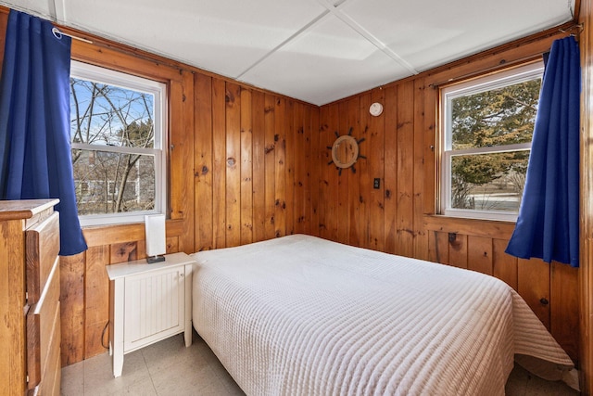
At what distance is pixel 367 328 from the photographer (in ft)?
3.42

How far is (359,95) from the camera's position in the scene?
273 cm

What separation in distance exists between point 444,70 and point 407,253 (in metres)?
1.61

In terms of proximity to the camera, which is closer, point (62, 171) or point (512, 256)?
point (62, 171)

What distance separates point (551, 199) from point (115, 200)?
2.95 meters

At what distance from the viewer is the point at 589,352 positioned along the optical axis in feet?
3.76

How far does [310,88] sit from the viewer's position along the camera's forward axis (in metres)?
2.65

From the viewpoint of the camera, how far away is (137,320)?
166cm

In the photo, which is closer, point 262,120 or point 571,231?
point 571,231

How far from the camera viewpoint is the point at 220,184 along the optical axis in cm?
240

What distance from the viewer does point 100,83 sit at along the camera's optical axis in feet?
6.17

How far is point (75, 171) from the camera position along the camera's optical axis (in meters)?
1.79

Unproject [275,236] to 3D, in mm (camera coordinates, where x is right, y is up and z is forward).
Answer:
(-232, -423, 2852)

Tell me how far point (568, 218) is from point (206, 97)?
8.95 feet

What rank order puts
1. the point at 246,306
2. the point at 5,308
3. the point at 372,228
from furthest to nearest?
1. the point at 372,228
2. the point at 246,306
3. the point at 5,308

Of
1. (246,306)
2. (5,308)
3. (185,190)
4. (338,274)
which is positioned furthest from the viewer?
(185,190)

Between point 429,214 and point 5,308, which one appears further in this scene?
point 429,214

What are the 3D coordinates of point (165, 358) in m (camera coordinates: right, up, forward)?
(-0.91, -1.11, 1.77)

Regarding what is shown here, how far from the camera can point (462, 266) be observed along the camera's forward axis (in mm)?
2066

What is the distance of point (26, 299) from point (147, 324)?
1142mm

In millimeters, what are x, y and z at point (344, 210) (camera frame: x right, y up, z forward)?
(546, -138, 2930)

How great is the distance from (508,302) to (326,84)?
87.1 inches

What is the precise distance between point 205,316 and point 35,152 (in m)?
1.39
